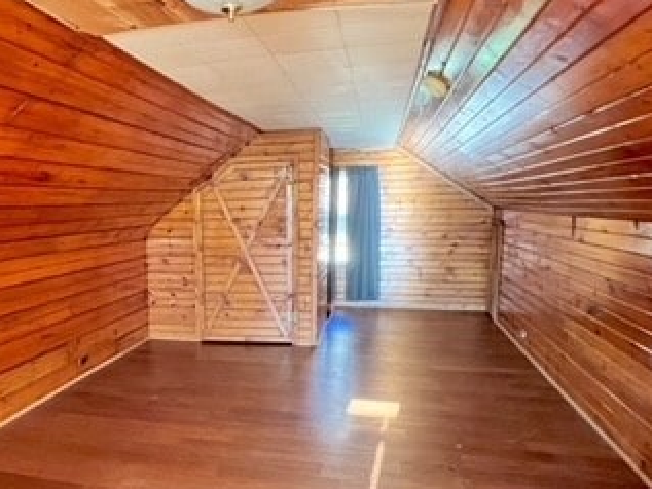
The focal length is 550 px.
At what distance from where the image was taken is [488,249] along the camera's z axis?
7.36 metres

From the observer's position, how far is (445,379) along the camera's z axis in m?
4.55

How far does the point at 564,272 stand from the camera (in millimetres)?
4518

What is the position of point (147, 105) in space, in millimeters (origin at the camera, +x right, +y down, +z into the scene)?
(-951, -718, 2872)

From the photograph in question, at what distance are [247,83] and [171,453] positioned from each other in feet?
6.75

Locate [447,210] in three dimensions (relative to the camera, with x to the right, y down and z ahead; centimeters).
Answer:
(141, -37, 747)

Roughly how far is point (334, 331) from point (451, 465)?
3.19 meters

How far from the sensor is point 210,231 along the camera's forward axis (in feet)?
17.8

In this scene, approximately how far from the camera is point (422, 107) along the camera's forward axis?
11.9 ft

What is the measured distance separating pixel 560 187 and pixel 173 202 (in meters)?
3.23

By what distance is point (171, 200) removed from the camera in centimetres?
513

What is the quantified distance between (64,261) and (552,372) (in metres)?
3.83

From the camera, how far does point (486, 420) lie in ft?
12.2

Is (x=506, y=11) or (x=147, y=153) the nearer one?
(x=506, y=11)

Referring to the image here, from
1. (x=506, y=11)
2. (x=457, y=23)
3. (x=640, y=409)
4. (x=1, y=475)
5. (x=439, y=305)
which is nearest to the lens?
(x=506, y=11)

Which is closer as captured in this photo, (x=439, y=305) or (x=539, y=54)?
(x=539, y=54)

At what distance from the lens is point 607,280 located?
12.0 ft

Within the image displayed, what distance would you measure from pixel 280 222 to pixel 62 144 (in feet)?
9.85

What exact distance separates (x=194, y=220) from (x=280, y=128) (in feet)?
4.28

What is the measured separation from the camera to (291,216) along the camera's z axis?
17.7 feet

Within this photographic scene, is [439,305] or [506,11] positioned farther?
[439,305]

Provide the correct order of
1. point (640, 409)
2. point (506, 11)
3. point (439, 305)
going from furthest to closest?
point (439, 305)
point (640, 409)
point (506, 11)

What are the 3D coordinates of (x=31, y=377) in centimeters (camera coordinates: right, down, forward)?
(-204, 92, 346)
